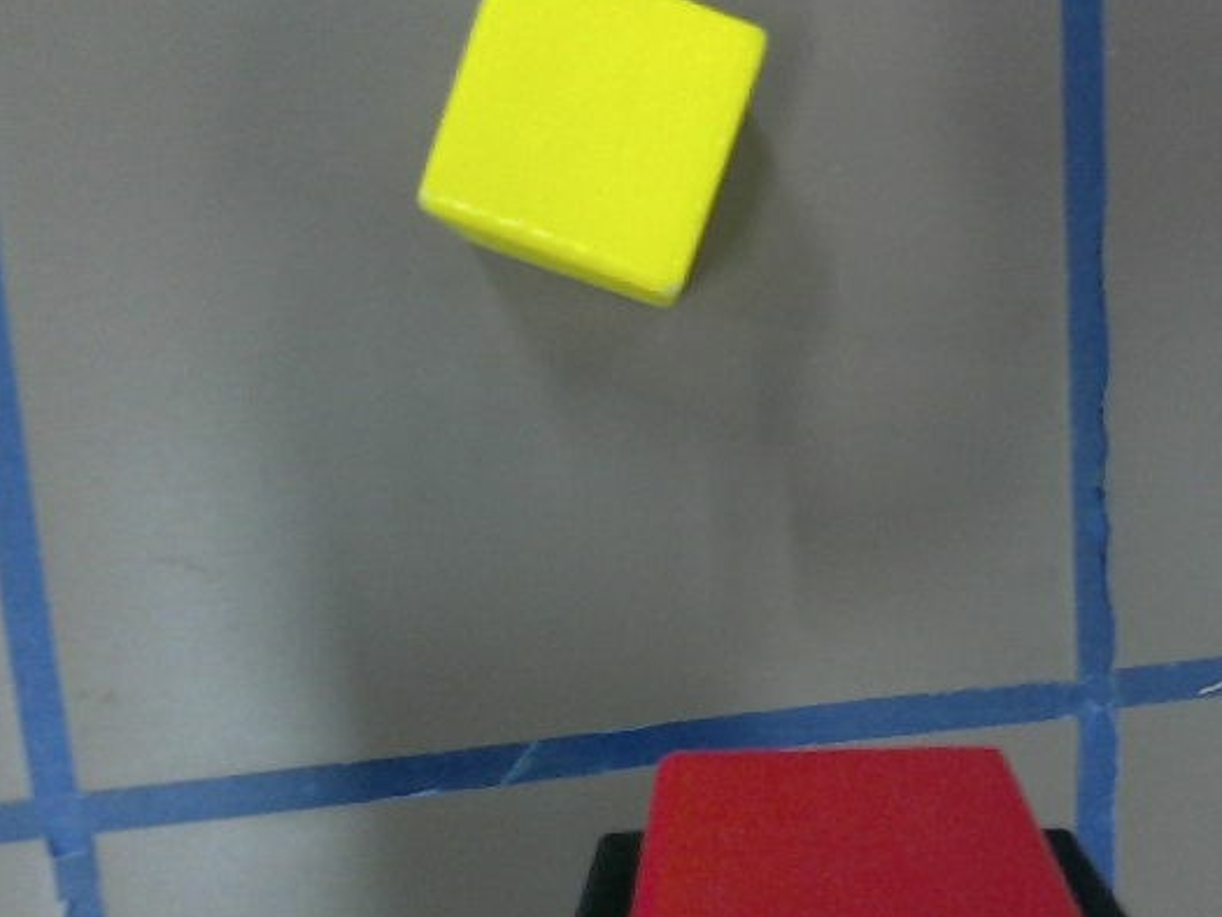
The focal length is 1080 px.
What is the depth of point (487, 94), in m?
0.189
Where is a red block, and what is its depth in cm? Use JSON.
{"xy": [843, 904], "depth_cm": 11.8}
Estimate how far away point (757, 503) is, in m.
0.251
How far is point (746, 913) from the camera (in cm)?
11.7
